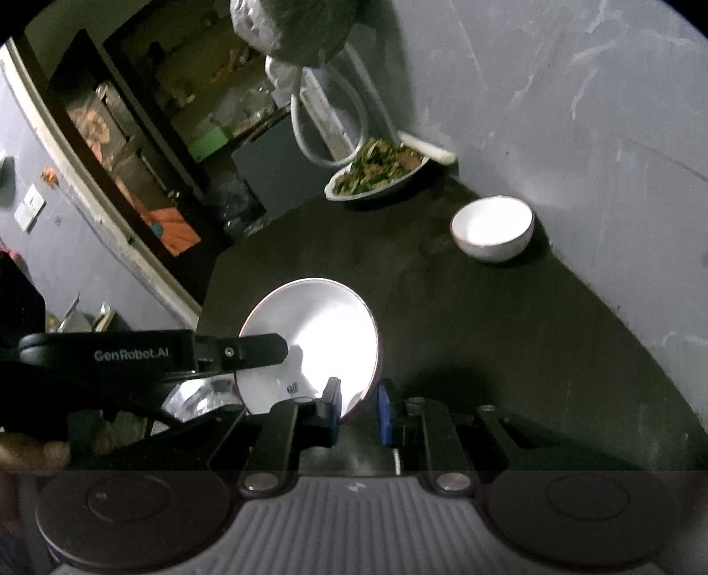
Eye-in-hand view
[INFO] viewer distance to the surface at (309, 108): 780 mm
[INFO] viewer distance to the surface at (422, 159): 497 mm
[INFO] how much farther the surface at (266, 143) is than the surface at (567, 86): 974 mm
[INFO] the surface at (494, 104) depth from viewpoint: 248 mm
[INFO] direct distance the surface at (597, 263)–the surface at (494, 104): 171 mm
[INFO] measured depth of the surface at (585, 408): 181 mm
